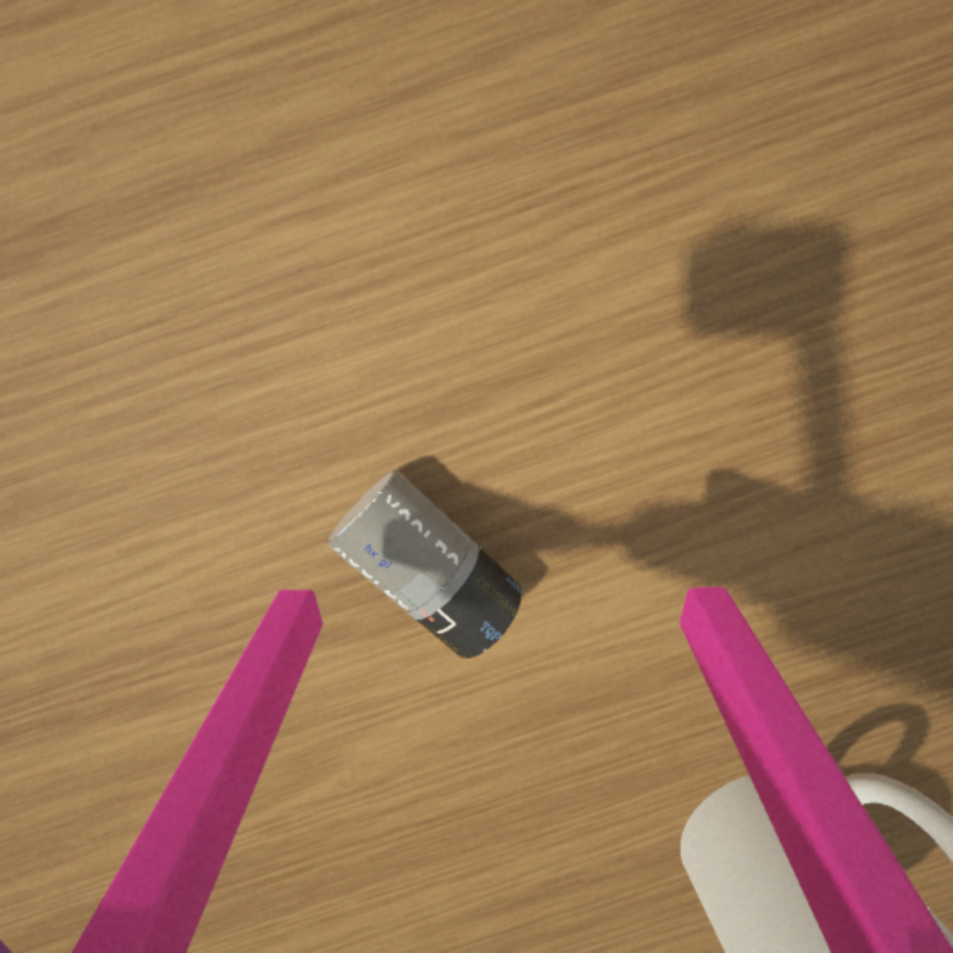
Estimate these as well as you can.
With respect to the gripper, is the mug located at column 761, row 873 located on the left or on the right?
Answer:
Going by the photo, right.
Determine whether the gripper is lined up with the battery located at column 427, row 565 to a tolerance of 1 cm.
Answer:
no
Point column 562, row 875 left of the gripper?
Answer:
no
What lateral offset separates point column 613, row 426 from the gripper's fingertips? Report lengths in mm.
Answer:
Looks like 43 mm right.
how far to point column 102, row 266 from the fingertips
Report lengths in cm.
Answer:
The gap is 15.7 cm.
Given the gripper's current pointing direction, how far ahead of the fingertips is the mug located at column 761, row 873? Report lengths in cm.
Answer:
That'd be 1.0 cm.
